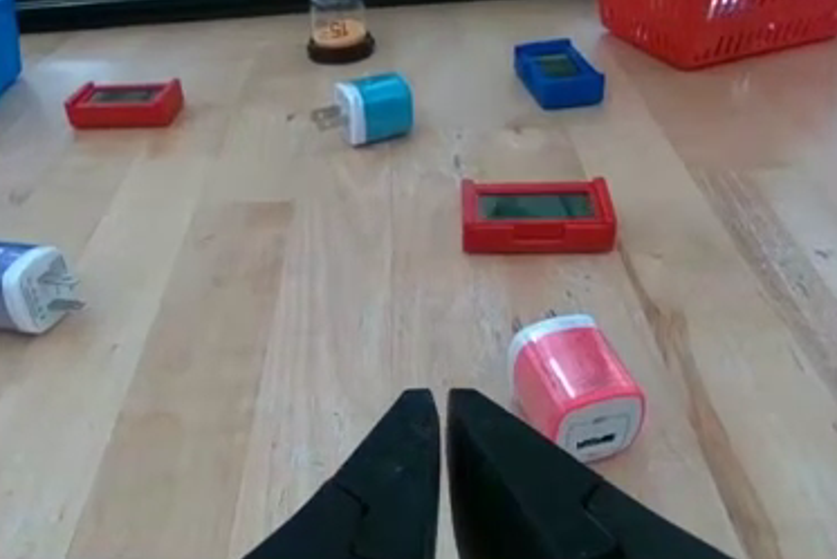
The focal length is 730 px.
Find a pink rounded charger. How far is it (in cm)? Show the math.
Pixel: (575, 380)
Opposite edges: (529, 327), (616, 455)
Apparent span = sqrt((616 - 529)^2 + (455 - 327)^2) = 155 px
True span ≈ 4.5 cm
Depth = focal length * true span / apparent span = 730 * 4.5 / 155 = 21.2 cm
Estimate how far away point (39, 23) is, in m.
0.590
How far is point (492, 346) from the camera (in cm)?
26.0
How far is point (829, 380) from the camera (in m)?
0.235
